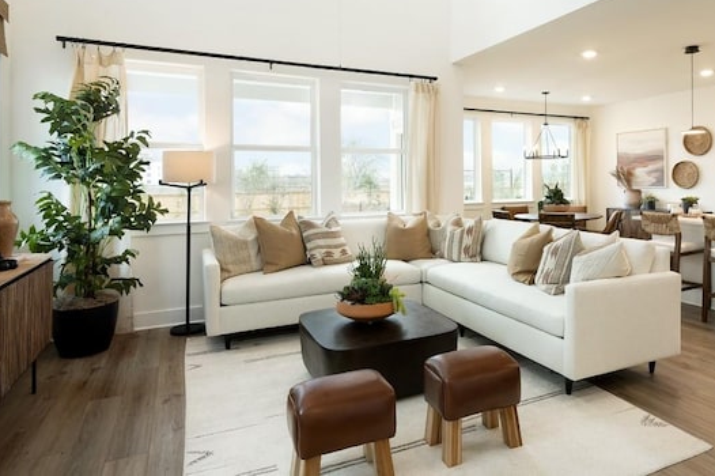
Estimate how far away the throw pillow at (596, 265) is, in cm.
304.5
